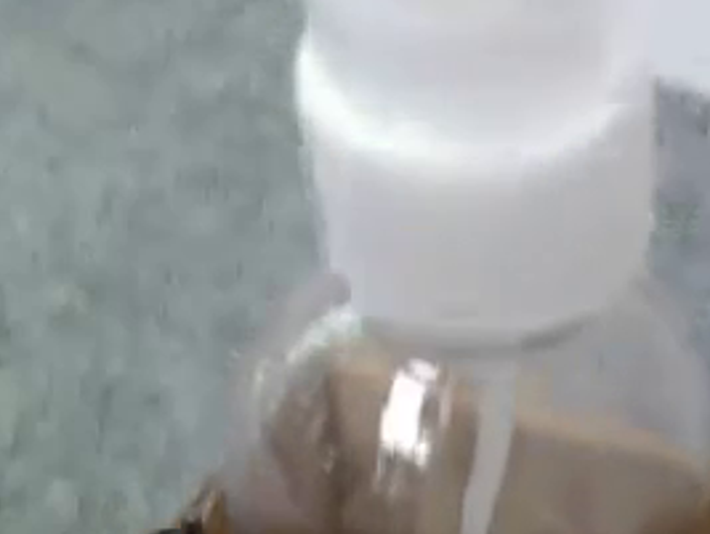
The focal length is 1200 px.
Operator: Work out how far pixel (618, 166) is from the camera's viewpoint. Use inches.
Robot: 3.0
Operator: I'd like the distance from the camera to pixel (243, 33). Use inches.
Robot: 12.6
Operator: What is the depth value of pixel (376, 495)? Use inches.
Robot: 3.6
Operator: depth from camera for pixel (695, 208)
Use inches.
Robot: 10.5
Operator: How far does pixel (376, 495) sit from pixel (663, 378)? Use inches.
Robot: 1.0
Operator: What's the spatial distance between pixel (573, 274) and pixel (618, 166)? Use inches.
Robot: 0.3
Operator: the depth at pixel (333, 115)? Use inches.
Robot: 3.0
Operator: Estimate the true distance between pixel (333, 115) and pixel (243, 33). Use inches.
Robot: 9.9
